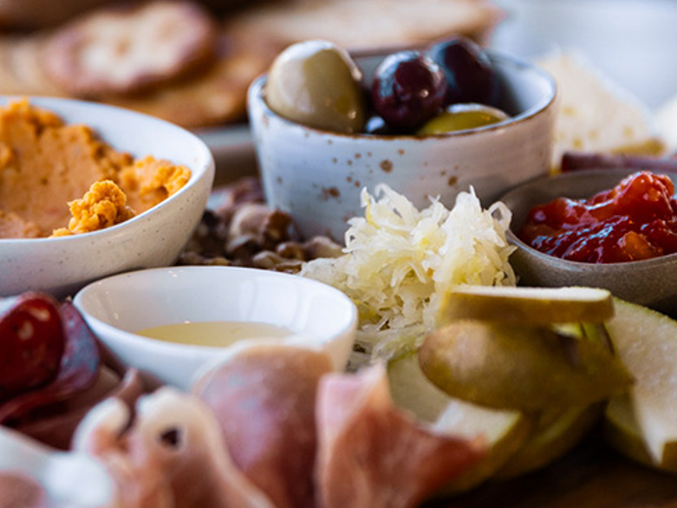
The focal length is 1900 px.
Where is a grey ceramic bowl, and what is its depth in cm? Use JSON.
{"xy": [402, 161], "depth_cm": 54.3}
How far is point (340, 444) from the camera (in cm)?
40.8
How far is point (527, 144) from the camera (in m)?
0.55
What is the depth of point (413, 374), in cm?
47.1
